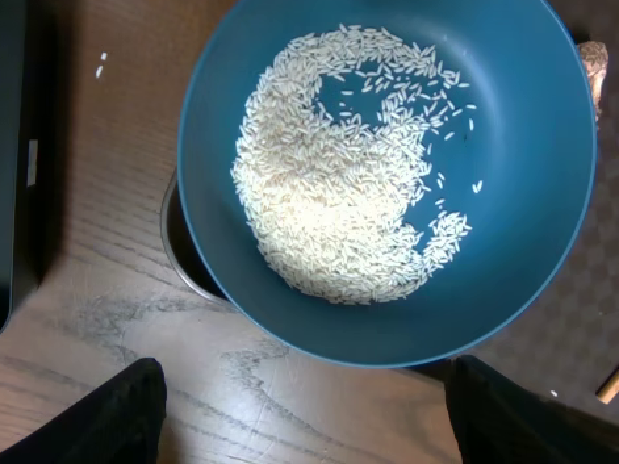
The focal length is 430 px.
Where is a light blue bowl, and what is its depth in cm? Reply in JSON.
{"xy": [494, 30], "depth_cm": 21.6}
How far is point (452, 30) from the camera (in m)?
0.226
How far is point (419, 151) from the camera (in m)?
0.243
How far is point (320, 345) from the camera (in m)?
0.213
